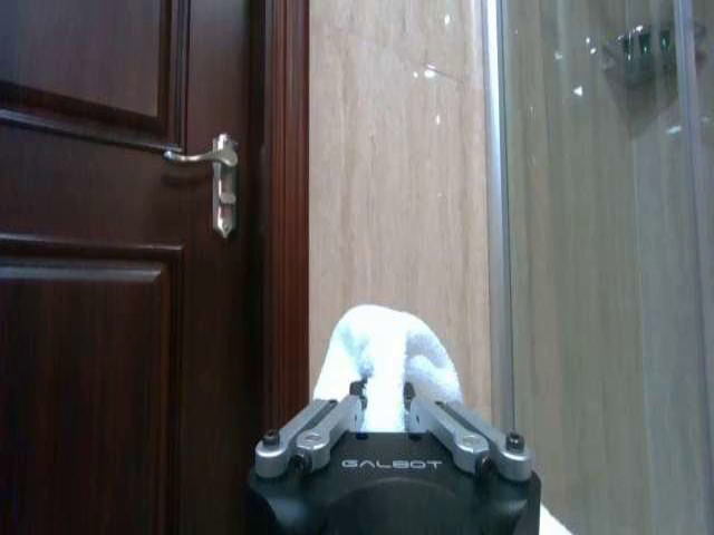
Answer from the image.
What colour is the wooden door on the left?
The door is dark reddish-brown.
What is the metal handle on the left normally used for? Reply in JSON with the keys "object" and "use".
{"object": "door handle", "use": "opening and closing the door"}
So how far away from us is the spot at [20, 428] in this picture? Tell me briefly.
The depth is 20.9 inches.
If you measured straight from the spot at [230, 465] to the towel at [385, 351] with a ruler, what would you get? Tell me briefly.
Around 22.7 inches.
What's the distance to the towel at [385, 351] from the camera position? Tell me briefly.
Somewhere near 8.1 inches.
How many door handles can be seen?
Just one.
